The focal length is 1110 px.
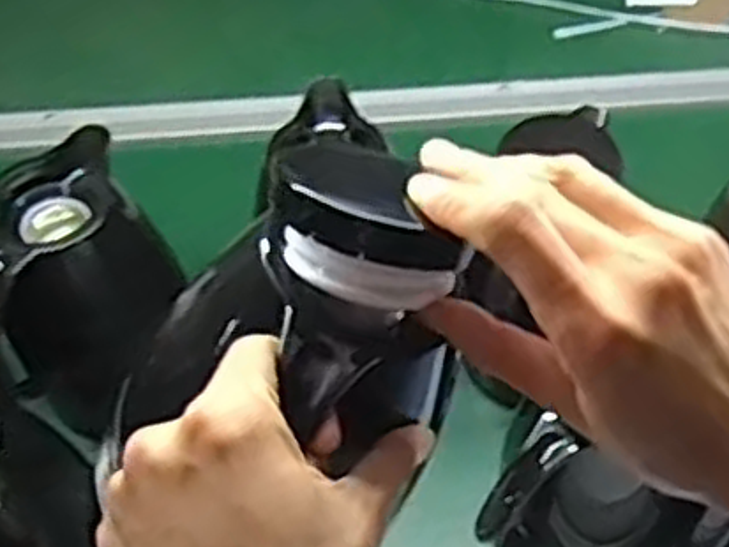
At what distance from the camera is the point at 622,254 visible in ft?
1.119

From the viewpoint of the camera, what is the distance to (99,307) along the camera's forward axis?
76.2cm

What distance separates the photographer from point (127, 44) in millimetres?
1139

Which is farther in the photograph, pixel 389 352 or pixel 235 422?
pixel 389 352

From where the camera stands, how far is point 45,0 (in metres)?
1.179

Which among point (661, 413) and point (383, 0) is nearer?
point (661, 413)

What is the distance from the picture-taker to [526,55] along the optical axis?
3.577 feet

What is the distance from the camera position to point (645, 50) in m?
1.074

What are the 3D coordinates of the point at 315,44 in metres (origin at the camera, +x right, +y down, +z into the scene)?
(-0.043, -0.215, 1.122)

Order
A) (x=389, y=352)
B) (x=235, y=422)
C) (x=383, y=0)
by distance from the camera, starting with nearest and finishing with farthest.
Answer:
(x=235, y=422) → (x=389, y=352) → (x=383, y=0)

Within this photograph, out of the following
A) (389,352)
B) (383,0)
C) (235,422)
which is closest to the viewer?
(235,422)

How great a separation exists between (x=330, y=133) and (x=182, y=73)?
39.5 cm

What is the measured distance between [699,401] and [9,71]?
0.916m

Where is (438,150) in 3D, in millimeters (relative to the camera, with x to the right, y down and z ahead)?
(27, -42, 402)

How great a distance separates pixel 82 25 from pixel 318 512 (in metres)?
0.908

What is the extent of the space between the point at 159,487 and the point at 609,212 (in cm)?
16.4

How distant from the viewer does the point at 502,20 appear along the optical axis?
3.560ft

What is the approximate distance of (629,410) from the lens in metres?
0.344

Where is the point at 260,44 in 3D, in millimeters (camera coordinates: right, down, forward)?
(-95, -215, 1130)

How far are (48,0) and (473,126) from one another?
45.4 centimetres

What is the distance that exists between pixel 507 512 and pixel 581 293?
1.124ft

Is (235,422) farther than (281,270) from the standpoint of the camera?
No

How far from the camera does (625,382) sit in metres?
0.339
